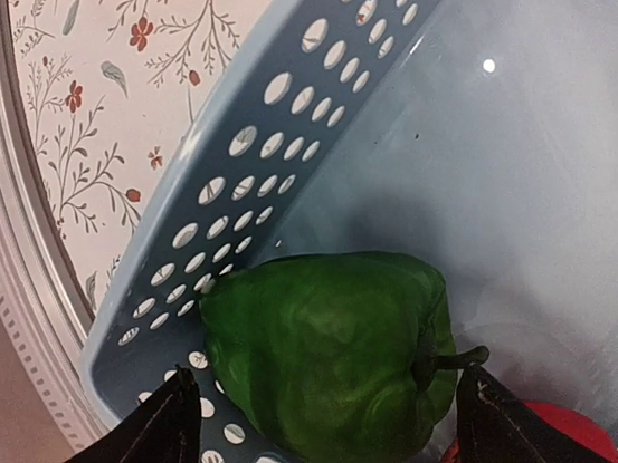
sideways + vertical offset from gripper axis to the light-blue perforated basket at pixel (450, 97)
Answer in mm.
right 48 mm and up 62 mm
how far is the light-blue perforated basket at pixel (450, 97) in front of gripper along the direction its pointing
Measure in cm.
7.7 cm
